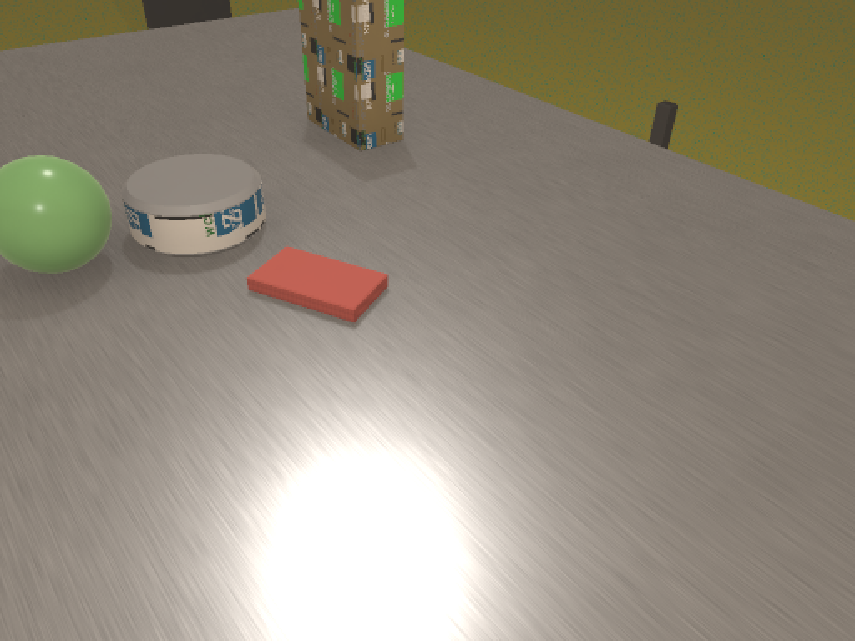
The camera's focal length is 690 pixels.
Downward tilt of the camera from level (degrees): 37
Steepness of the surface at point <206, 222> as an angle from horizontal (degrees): 89
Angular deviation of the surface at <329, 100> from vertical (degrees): 0
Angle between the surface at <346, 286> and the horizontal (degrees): 0
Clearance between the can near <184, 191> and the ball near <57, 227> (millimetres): 9
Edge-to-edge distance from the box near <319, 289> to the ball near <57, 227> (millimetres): 87
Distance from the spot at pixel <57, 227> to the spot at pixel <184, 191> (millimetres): 77
